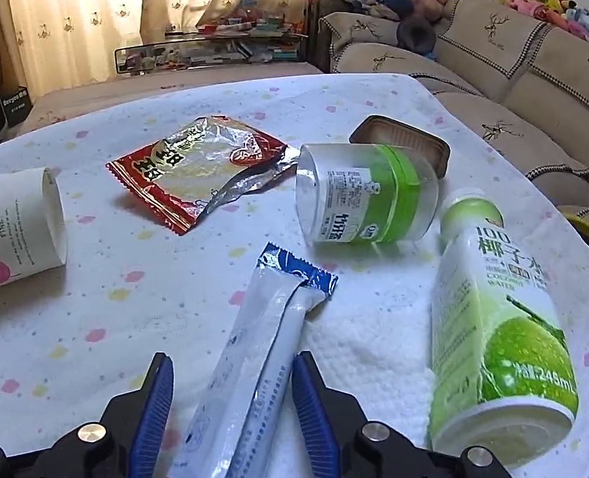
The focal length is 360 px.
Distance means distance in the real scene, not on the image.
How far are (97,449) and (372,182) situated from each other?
157 millimetres

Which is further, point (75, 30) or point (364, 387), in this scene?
point (75, 30)

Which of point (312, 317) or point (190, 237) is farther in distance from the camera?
point (190, 237)

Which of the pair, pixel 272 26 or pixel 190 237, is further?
pixel 272 26

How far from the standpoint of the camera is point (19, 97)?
1.739 meters

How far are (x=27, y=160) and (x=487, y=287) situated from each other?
289mm

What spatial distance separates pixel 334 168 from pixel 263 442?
12.6 cm

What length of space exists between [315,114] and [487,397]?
0.268 meters

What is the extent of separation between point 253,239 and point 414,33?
2170 mm

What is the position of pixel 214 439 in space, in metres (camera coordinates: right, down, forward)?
(-0.020, 0.055, 0.086)

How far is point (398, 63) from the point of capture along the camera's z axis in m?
1.530

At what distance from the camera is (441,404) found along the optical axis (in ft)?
0.353

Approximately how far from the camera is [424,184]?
0.594ft

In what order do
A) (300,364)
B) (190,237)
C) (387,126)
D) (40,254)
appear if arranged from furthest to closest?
(387,126), (190,237), (40,254), (300,364)

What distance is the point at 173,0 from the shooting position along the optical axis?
82.10 inches

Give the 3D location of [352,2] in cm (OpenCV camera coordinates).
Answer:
(42.6, -145.3, 186.5)

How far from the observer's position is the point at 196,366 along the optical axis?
0.450 feet

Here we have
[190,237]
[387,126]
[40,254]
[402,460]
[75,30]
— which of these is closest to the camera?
[402,460]

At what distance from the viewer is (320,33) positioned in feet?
6.800

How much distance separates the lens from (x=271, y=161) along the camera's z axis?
0.778ft

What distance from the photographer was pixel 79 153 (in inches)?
8.74

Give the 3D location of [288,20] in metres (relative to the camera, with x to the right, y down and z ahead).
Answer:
(0.029, -1.681, 2.413)

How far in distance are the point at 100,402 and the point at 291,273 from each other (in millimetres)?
102
